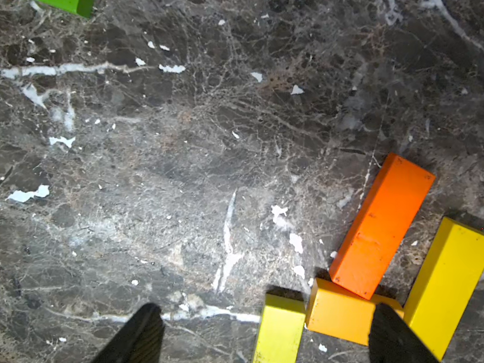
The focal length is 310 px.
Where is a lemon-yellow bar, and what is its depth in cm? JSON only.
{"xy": [283, 315], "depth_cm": 20.7}
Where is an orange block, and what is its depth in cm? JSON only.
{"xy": [401, 186], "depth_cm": 19.7}
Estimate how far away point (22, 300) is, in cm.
22.7
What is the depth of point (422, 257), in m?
0.21
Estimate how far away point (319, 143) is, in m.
0.21
